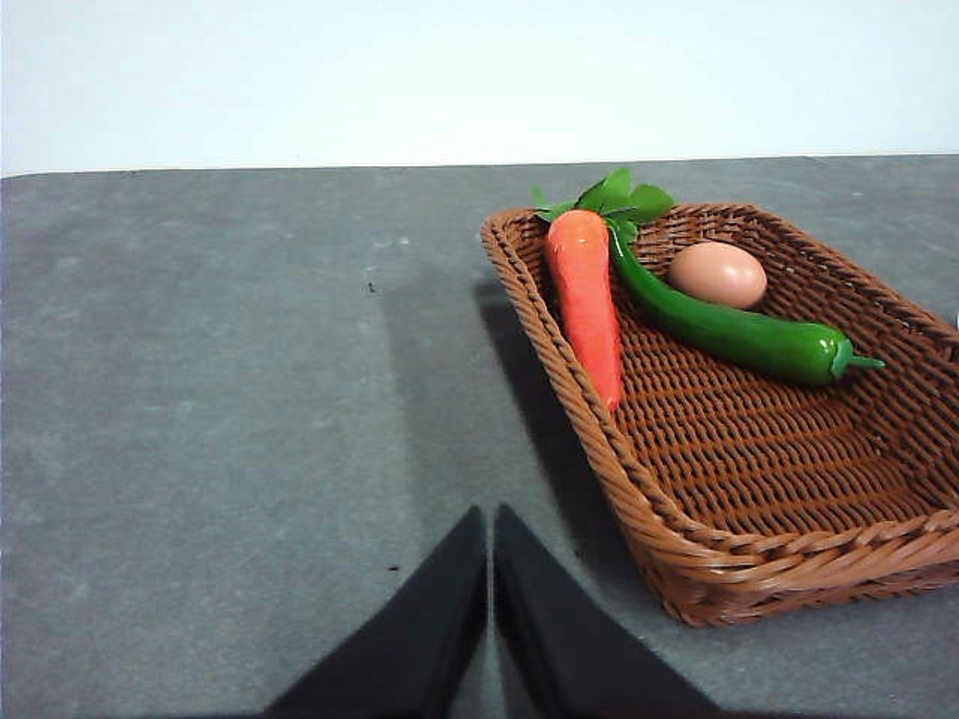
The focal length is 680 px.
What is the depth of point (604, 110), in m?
0.730
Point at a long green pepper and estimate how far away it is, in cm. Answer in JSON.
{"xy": [728, 330], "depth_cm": 37.1}
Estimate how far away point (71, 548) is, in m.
0.272
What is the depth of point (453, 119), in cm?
70.2
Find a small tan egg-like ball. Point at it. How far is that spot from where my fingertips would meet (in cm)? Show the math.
Where the fingertips would meet: pixel (496, 523), depth ≈ 12.3 cm
Small tan egg-like ball: pixel (717, 274), depth ≈ 41.3 cm
Ahead = object depth - fingertip depth = 41.3 - 12.3 = 29.0 cm
Right of the fingertips ≈ 13.6 cm
Down from the fingertips ≈ -8.1 cm
Total distance = √(ahead² + right² + down²) = √(29.0² + 13.6² + (-8.1)²) = 33.0 cm
